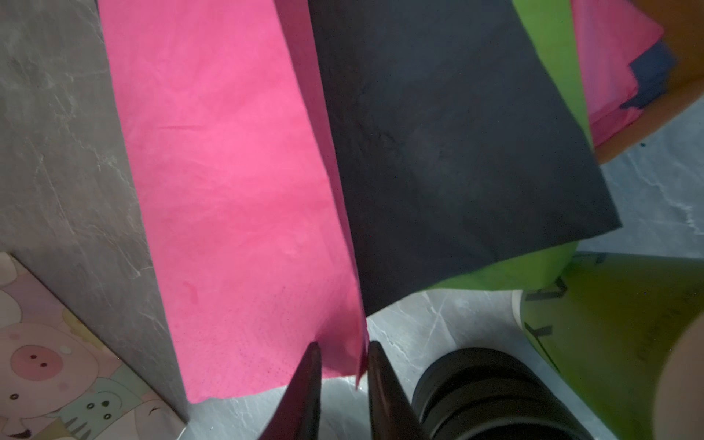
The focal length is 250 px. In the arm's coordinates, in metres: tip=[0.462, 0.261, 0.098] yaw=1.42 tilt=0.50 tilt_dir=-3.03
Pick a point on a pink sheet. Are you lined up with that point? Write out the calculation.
Pink sheet: at (231, 153)
Spot straight below the gripper: (340, 353)
Offset right in the picture ≈ -0.046 m
Offset up in the picture ≈ 0.074 m
Picture right, in the arm's axes = (cos(yaw), sin(yaw)) = (cos(1.42), sin(1.42)) = (0.150, 0.989)
Picture up, in the arm's axes = (-sin(yaw), cos(yaw)) = (-0.989, 0.150)
Move = offset right × picture right + offset up × picture up = -0.046 × (0.150, 0.989) + 0.074 × (-0.989, 0.150) = (-0.080, -0.034) m
Goal = tip + move = (0.462, 0.261) + (-0.080, -0.034) = (0.382, 0.227) m
Distance to move = √((-0.080)² + (-0.034)²) = 0.087 m
Lined up (within 0.02 m)? 0.087 ≥ 0.02, so no
